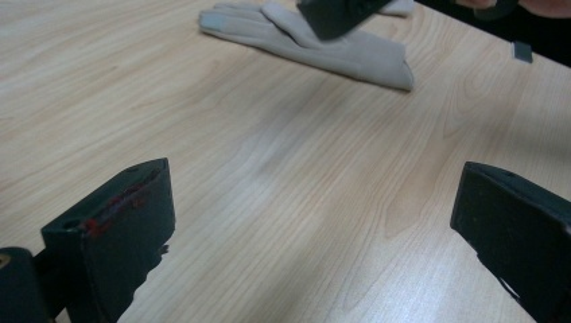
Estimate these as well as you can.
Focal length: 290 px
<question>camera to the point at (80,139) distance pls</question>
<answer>22.4 cm</answer>
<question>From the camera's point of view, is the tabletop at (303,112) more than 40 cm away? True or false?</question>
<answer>false</answer>
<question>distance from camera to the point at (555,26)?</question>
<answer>38.0 cm</answer>
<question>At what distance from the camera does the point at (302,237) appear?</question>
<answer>19.9 cm</answer>
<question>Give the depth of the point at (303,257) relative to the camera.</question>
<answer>19.0 cm</answer>
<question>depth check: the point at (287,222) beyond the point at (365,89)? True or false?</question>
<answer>false</answer>
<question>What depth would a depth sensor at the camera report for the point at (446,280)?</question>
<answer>19.2 cm</answer>
